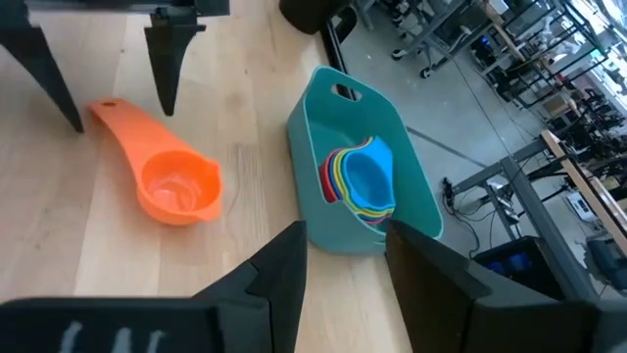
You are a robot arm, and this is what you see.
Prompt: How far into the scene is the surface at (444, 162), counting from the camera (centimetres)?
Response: The surface at (444, 162) sits about 282.8 cm away.

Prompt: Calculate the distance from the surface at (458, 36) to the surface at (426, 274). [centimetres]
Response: I'd say 410.4 cm.

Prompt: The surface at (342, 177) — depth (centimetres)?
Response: Looks like 29.6 cm.

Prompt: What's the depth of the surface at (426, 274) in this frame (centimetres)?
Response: 7.5 cm or so.

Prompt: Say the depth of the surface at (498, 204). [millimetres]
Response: The camera is 2431 mm from the surface at (498, 204).

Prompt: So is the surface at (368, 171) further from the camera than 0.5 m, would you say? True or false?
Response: false

